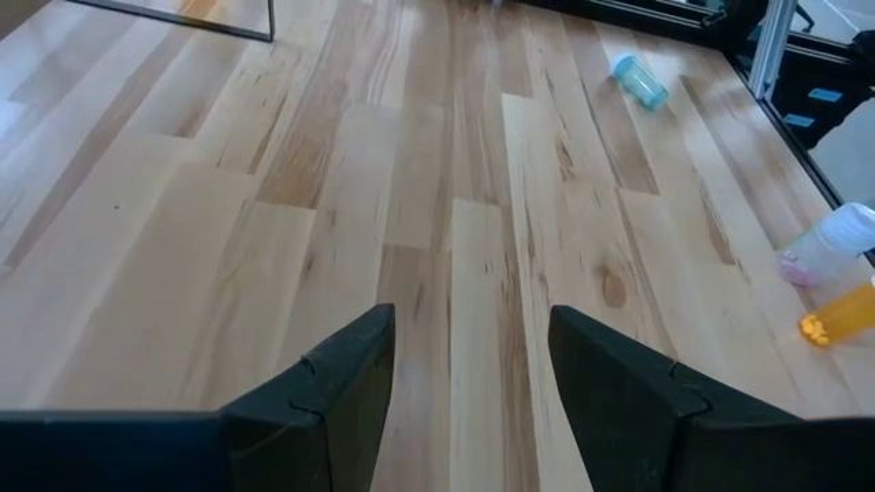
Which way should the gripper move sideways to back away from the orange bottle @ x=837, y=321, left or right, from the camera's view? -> Left.
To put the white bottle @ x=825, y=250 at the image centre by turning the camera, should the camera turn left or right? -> Right.
